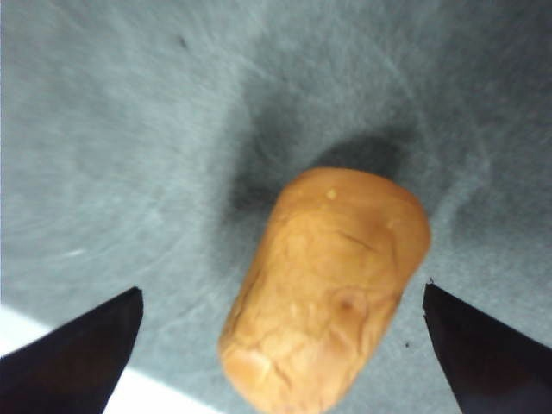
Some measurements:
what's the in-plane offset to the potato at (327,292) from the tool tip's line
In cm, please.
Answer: right 1.1cm / up 1.1cm
